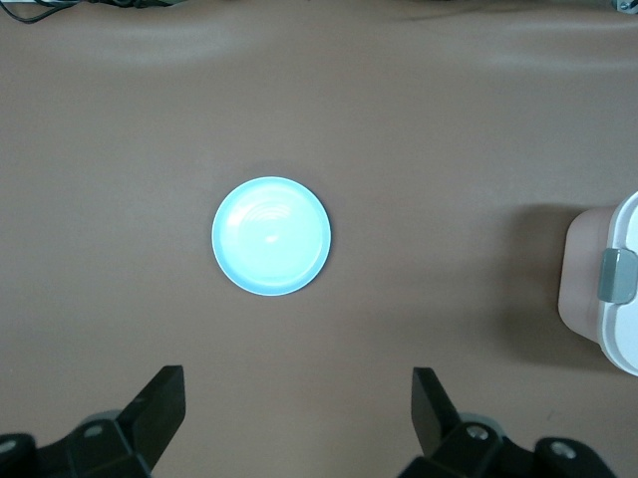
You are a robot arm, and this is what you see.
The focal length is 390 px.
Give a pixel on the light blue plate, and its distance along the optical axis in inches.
(271, 236), 24 in
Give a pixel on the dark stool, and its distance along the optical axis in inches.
The camera can't see the dark stool from here.
